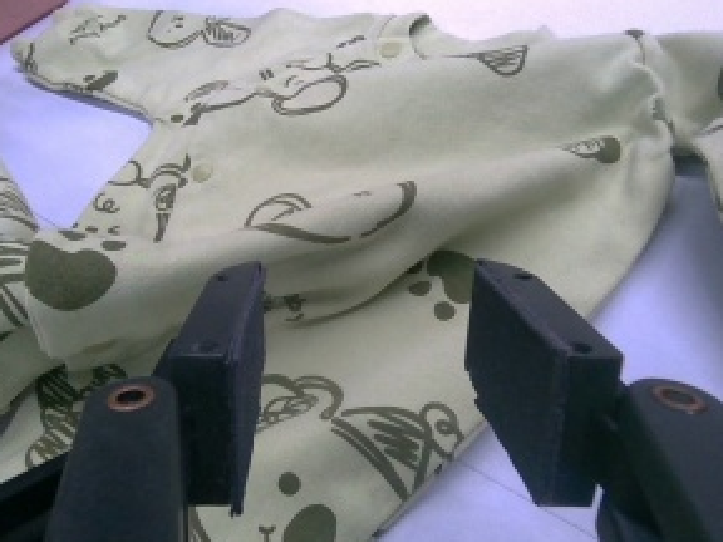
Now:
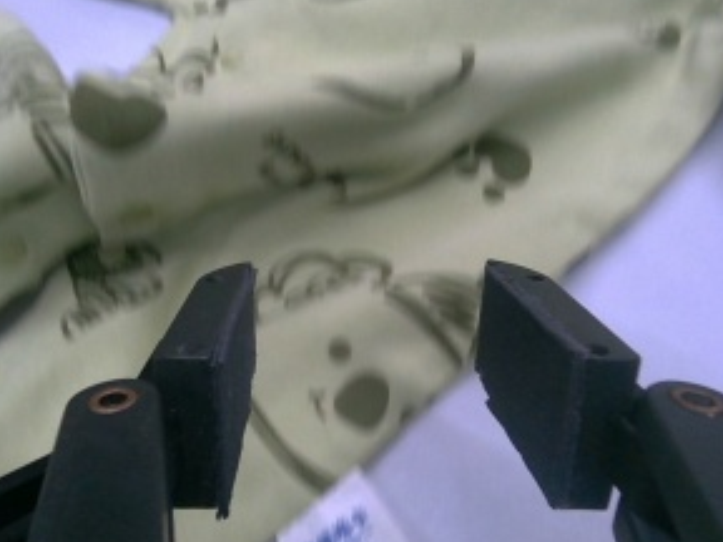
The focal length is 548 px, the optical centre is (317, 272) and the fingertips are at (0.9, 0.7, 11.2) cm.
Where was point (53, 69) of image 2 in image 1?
[22, 209]
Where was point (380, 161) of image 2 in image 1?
[332, 286]
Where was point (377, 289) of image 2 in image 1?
[327, 416]
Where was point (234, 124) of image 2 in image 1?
[184, 268]
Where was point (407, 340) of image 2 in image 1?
[354, 471]
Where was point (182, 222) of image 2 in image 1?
[145, 348]
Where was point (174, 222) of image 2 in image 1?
[137, 348]
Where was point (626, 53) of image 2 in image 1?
[567, 171]
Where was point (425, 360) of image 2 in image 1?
[371, 492]
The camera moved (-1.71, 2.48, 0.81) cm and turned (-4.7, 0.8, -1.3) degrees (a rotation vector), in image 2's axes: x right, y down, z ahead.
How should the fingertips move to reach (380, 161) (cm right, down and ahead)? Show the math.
Same point in image 1: (332, 286)
Lens distortion: small
Without the rotation = (332, 286) rotated by (4.7, -0.8, 1.3) degrees = (325, 241)
Disparity in y = 241 - 161 = 80 px
Pixels from centre = 241 - 272 = -31 px
Depth = (focal length * move down - pixels from centre * move ahead) / disparity = (548 * 2.48 - (-31) * 0.81) / 80 = (1359.04 - (-25.11)) / 80 = 1384.15 / 80 = 17.3 cm
Right of the camera = (x - centre x) * depth / focal length = (380 - 317) * 17.3 / 548 = 2.0 cm
Down from the camera = (y - centre y) * depth / focal length = (161 - 272) * 17.3 / 548 = -3.5 cm
Offset = (right, down, depth) - fingertips = (2.0, -3.5, 17.3) - (0.9, 0.7, 11.2) = (1.1, -4.2, 6.1) cm
Would closing now pinch that exact spot? no
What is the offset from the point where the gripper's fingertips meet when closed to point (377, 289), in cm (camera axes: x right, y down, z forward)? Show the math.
Same point in image 1: (327, 416)
Lens distortion: small
Without the rotation = (327, 416) rotated by (4.7, -0.8, 1.3) degrees = (317, 369)
Disparity in y = 369 - 289 = 80 px
Pixels from centre = 369 - 272 = 97 px
Depth = (focal length * move down - pixels from centre * move ahead) / disparity = (548 * 2.48 - 97 * 0.81) / 80 = (1359.04 - 78.57) / 80 = 1280.47 / 80 = 16.0 cm
Right of the camera = (x - centre x) * depth / focal length = (377 - 317) * 16.0 / 548 = 1.8 cm
Down from the camera = (y - centre y) * depth / focal length = (289 - 272) * 16.0 / 548 = 0.5 cm
Offset = (right, down, depth) - fingertips = (1.8, 0.5, 16.0) - (0.9, 0.7, 11.2) = (0.9, -0.2, 4.8) cm
Would closing now pinch that exact spot? no
